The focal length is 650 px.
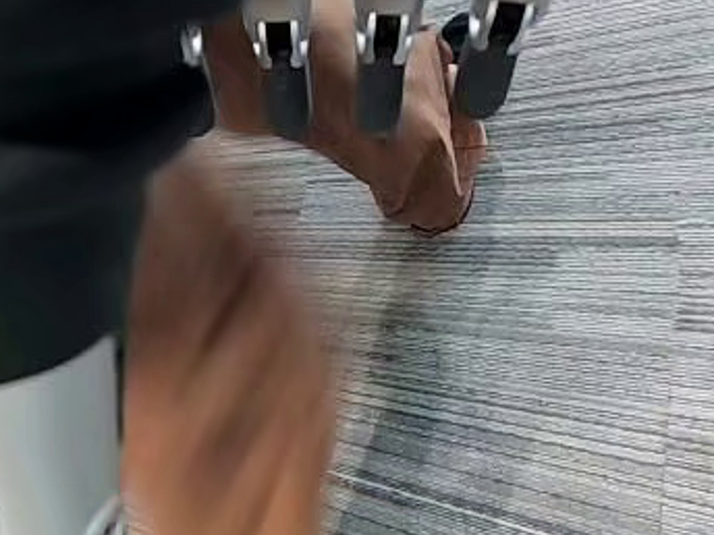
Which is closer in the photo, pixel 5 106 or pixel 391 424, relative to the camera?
pixel 5 106

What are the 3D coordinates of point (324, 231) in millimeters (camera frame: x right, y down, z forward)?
(-38, -44, 772)

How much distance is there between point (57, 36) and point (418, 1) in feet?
0.376

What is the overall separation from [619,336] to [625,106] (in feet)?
0.688

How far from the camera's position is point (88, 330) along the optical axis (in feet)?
0.263

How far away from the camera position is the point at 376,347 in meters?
0.709

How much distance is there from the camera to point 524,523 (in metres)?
0.610

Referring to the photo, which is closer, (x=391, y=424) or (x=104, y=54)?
(x=104, y=54)

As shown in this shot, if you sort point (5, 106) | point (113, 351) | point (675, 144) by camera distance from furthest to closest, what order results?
1. point (675, 144)
2. point (113, 351)
3. point (5, 106)

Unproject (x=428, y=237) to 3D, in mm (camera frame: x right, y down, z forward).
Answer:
(75, -32, 702)

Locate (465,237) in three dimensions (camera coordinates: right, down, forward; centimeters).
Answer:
(10.9, -3.1, 68.2)

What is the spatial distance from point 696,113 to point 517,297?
21.6 centimetres

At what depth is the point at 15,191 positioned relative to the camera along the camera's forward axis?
56 mm

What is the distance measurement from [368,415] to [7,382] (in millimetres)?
619

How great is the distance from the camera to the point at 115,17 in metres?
0.052

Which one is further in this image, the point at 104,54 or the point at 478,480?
the point at 478,480

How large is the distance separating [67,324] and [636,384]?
1.929ft

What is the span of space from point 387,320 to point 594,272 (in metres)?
0.205

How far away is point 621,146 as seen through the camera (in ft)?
2.063

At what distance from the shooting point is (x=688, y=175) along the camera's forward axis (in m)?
0.602

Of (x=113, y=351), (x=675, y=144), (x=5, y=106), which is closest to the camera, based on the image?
(x=5, y=106)

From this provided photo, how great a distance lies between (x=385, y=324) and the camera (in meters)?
0.709

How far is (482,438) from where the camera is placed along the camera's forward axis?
639mm
